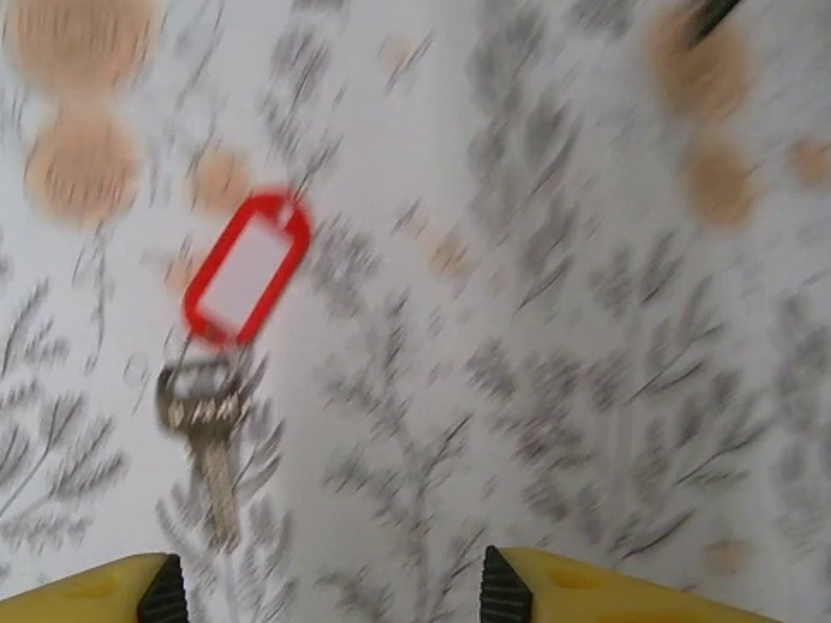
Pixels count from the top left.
**If a marble started at the key @ (201, 395) and rolled straight toward the left edge of the photo, would it cross the photo's centre line?**
no

**To push the red tag @ (239, 284) off the nearer of the photo's left and right edges, which side of it do I poke, left or right?**
right

**Trimming the image from the top edge downward, which of the red tag @ (239, 284) or the key @ (201, 395) stays visible longer?**
the key

